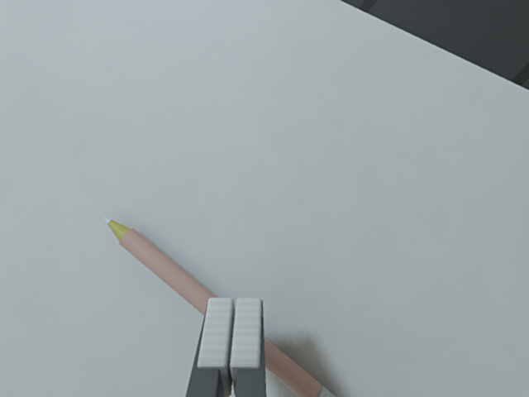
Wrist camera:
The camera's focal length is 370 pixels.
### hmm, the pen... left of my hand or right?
left

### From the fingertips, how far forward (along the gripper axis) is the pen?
around 0.5 in

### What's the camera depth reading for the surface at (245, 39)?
around 5.1 in

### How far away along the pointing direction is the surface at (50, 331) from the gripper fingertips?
around 0.9 in

